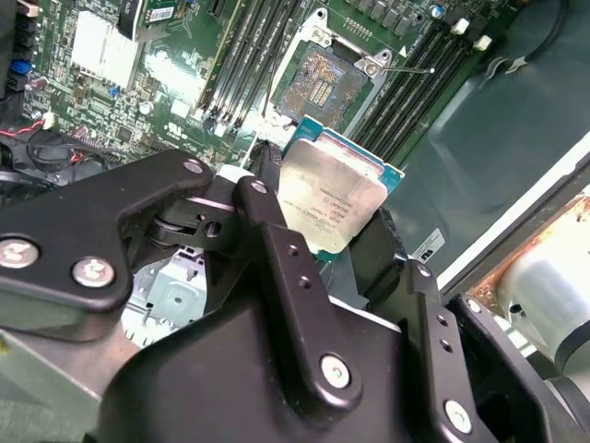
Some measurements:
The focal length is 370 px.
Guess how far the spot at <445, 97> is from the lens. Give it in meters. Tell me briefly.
The depth is 0.286 meters.
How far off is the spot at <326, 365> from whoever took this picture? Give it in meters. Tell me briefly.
The spot at <326, 365> sits about 0.063 meters away.
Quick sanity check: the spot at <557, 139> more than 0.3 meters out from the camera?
No
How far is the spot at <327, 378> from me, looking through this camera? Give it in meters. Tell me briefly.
About 0.060 meters from the camera.
